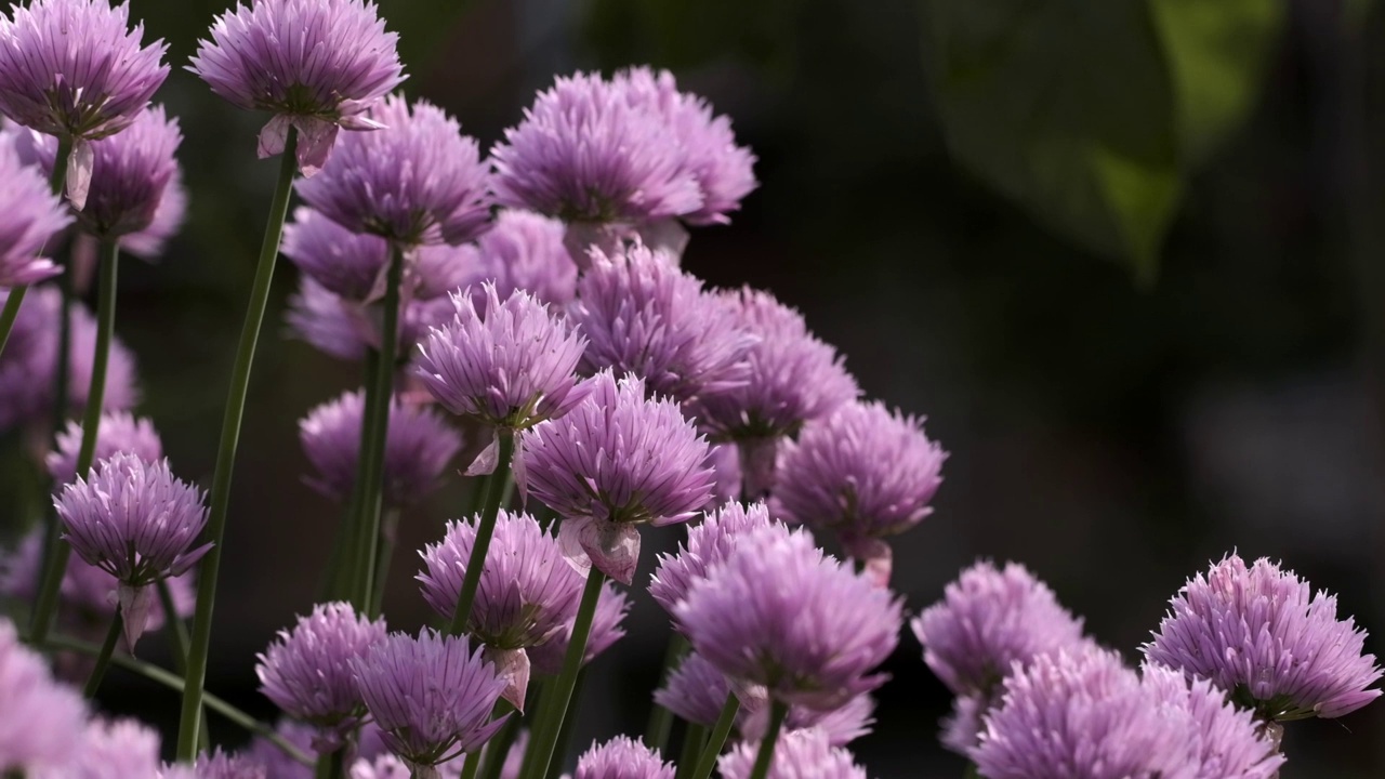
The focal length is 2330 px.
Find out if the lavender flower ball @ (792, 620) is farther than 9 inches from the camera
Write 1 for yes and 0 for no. 1
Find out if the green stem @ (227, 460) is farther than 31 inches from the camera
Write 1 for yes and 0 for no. 0
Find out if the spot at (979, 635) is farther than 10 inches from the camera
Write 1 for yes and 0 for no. 1
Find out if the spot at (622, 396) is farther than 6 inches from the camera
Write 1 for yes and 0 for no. 1
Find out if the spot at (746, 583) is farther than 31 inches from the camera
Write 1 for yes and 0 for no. 0
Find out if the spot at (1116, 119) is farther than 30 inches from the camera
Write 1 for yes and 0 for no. 0
